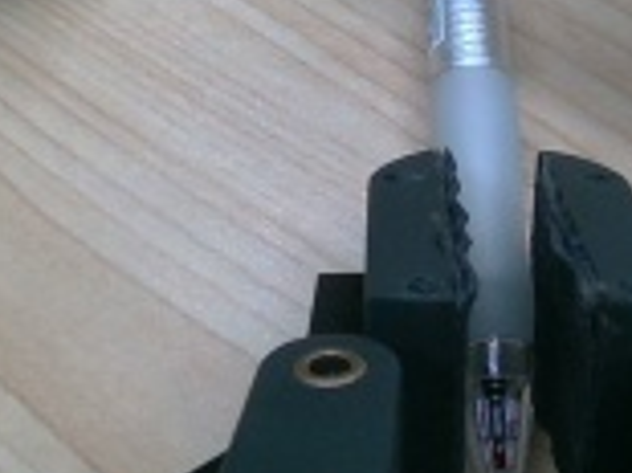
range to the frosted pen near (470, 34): 11 centimeters
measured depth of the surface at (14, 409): 11 centimeters
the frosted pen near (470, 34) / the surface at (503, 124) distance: 2 centimeters
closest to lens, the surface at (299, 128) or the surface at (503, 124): the surface at (503, 124)
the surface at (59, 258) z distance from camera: 12 centimeters
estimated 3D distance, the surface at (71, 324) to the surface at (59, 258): 1 centimeter
